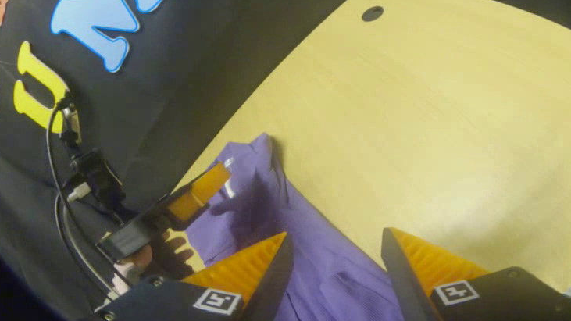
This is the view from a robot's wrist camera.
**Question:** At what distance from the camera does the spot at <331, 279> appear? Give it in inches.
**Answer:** 11.0 in

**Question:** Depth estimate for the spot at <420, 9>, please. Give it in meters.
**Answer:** 0.350 m

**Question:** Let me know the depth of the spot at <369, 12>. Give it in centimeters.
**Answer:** 45.4 cm

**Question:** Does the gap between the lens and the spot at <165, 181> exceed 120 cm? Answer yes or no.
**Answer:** no

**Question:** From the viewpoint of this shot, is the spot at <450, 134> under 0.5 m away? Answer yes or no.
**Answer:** yes

